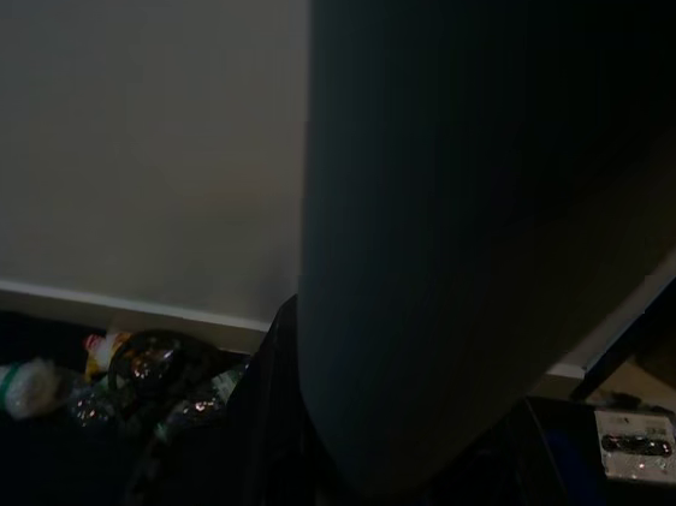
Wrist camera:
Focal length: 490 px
[request] Depth estimate for the surface at x=262, y=118, please. Use cm. A rough figure will do. Spell it out.
[reply] forty-nine centimetres
[request] How far is the surface at x=624, y=429 from me, looking through this camera? Use cm. A rough figure will do. Spell it out.
[reply] seventy-seven centimetres
[request] Tell me how far into the scene the surface at x=647, y=356 sits, measured from the camera. Use cm. A rough figure will do. Spell it out.
[reply] eighty-two centimetres
[request] how much further back is the surface at x=73, y=296 compared to the surface at x=521, y=180
Use cm. A rough figure will do. Spell it out.
[reply] seventy-eight centimetres
[request] From where this photo was taken, how far away is the surface at x=143, y=392? Use cm. A rough figure will do. Spell it out.
[reply] seventy-six centimetres
[request] Distance between the surface at x=624, y=429 and the surface at x=262, y=118 please
Use cm. A rough figure will do. Spell it out.
[reply] seventy-three centimetres
